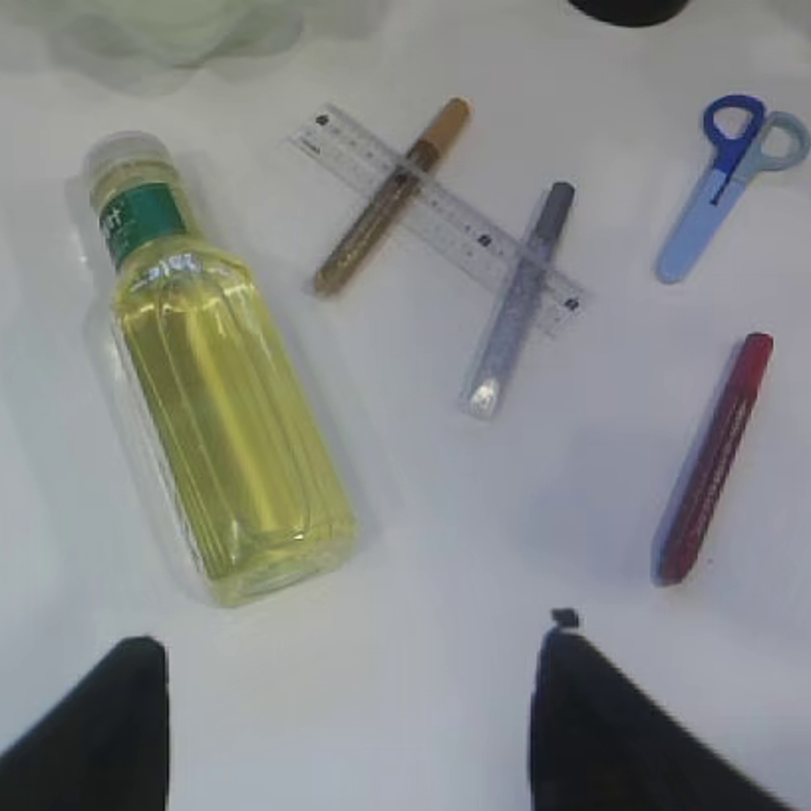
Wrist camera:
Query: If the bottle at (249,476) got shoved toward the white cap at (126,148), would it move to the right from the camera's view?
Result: No
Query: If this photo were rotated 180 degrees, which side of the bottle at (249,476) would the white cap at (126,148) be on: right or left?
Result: Right
